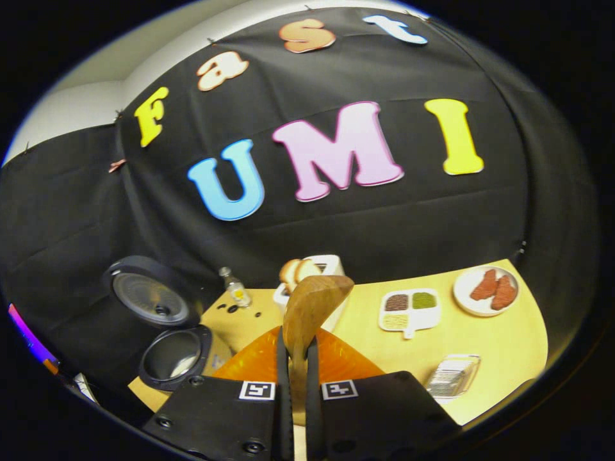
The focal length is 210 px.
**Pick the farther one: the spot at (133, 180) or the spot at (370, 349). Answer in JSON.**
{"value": "spot at (133, 180)"}

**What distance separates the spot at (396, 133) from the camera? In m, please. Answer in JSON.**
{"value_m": 0.506}

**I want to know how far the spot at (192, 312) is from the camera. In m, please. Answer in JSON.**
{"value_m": 0.374}

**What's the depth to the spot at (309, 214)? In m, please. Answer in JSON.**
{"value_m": 0.684}

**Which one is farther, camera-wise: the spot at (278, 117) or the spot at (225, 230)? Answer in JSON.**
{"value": "spot at (225, 230)"}

